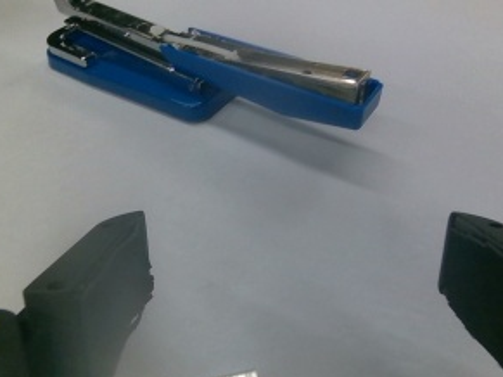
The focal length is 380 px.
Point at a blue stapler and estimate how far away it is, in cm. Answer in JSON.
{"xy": [180, 73], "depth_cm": 20.0}
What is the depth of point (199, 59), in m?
0.19
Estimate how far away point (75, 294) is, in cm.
6.2
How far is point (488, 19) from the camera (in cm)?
26.4
